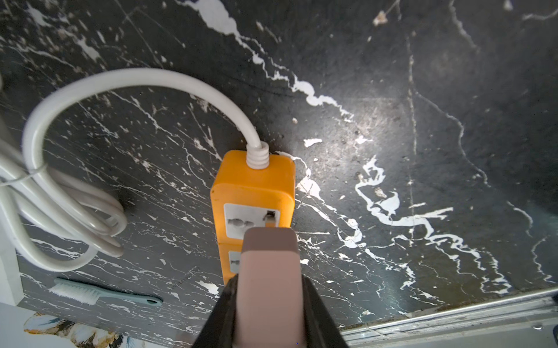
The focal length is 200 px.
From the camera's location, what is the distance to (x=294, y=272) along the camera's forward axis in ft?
0.274

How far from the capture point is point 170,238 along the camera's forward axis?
195mm

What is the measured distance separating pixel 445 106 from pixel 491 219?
10.8 centimetres

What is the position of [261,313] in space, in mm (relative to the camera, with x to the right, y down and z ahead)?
(-3, 49, 74)

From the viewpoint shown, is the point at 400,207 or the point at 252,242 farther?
the point at 400,207

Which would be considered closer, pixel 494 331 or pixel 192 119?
pixel 192 119

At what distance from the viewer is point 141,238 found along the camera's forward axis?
20.1cm

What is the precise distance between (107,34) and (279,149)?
0.100 meters

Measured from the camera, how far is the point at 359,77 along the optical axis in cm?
9.5

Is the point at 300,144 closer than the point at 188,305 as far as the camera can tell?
Yes

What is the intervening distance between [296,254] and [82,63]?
14.1cm

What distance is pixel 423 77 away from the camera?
0.305 feet

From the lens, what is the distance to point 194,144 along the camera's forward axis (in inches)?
4.95

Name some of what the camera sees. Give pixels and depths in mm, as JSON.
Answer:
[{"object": "end socket", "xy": [242, 222], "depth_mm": 123}, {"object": "matte pink plug", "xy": [268, 259], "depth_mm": 86}]

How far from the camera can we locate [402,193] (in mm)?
136

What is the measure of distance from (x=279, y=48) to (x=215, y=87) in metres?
0.038

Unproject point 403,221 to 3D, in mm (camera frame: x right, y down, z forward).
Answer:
(105, 34, 154)

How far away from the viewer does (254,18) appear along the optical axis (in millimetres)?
85
